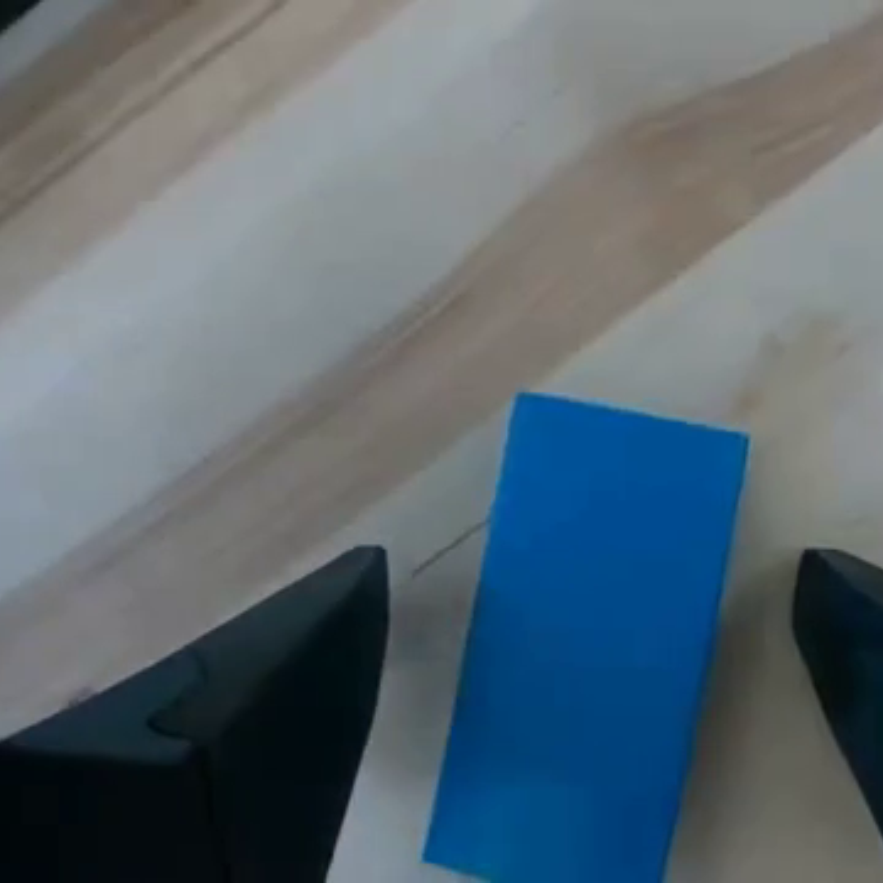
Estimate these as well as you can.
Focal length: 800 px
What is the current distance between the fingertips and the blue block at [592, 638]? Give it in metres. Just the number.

0.023

